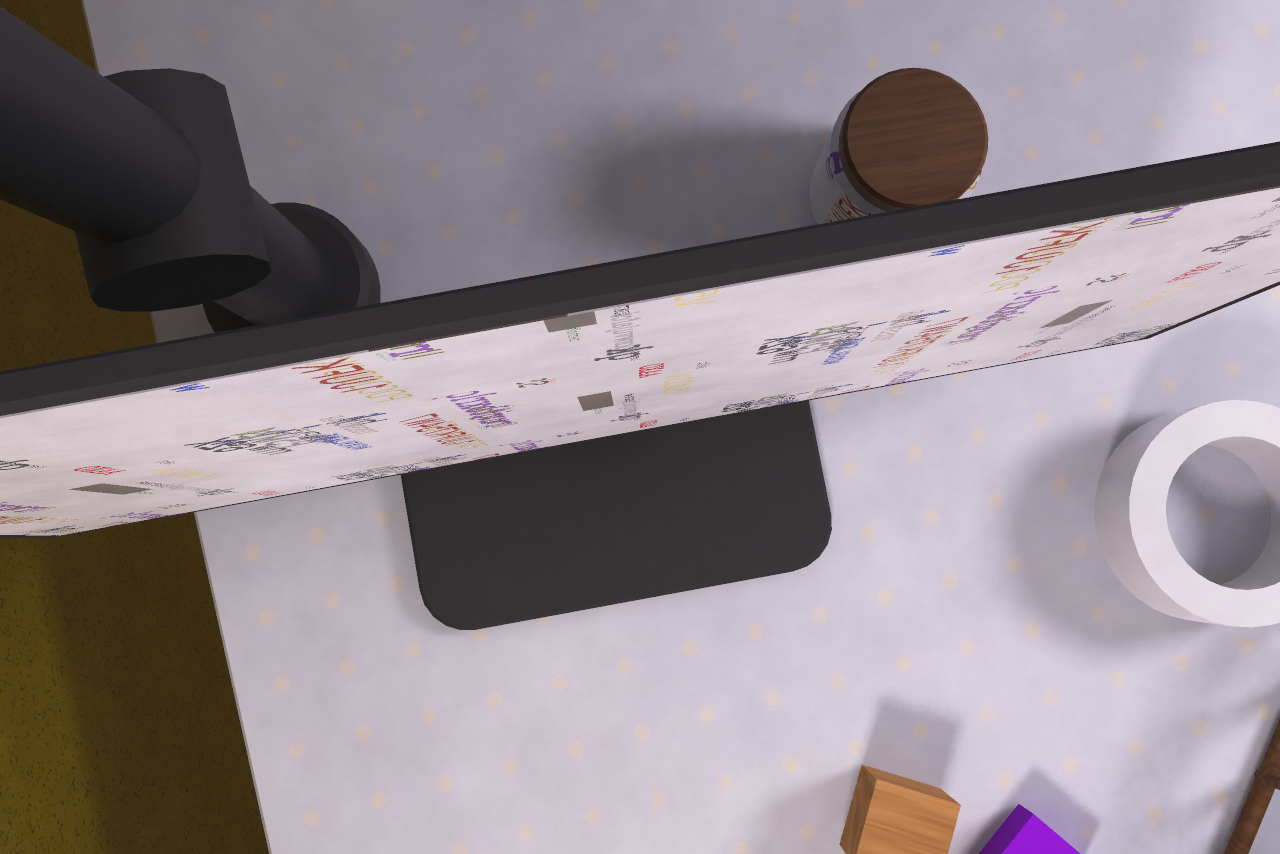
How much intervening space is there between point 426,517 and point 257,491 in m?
0.129

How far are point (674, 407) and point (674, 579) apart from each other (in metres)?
0.168

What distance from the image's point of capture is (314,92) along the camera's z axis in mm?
690

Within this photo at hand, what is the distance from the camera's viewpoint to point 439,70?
69.1cm

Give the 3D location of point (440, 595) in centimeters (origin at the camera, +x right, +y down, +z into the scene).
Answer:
(-10.4, 8.8, 65.4)

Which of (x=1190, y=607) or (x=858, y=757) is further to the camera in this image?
(x=858, y=757)

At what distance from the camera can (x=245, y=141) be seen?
0.687 meters

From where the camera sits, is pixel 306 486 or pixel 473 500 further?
pixel 473 500

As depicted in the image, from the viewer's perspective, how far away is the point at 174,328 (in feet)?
2.222

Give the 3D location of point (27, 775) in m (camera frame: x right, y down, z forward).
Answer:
(-0.321, 0.183, 0.656)

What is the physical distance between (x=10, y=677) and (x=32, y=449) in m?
0.404

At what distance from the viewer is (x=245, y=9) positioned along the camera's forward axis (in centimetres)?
69.4

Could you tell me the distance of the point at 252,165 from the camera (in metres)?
0.686

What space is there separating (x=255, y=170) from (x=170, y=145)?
0.259 meters

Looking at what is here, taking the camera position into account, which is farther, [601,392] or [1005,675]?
[1005,675]

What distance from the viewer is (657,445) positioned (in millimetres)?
661

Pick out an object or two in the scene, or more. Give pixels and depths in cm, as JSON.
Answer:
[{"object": "jar", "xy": [900, 147], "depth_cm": 58.3}]

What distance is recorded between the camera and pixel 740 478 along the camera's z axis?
659 mm
